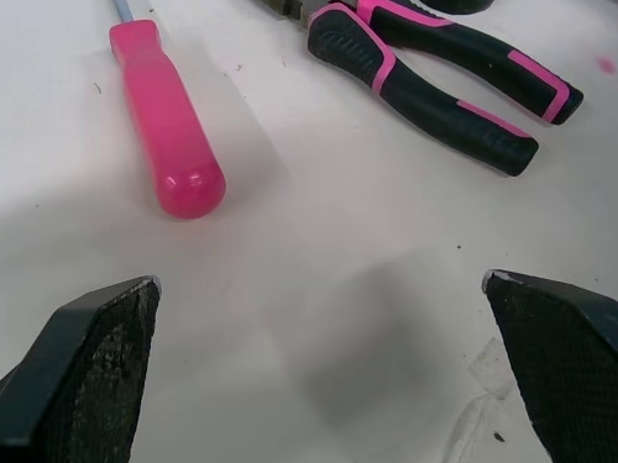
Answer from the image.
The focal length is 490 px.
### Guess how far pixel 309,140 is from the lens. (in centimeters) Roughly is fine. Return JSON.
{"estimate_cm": 17}

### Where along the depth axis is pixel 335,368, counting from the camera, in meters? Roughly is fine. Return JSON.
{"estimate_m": 0.13}

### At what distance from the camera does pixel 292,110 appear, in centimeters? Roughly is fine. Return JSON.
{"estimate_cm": 17}

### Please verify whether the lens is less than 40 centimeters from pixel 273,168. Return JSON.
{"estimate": true}

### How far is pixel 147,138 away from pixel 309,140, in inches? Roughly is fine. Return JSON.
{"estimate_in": 2}

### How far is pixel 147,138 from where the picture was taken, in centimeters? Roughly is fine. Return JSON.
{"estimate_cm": 14}

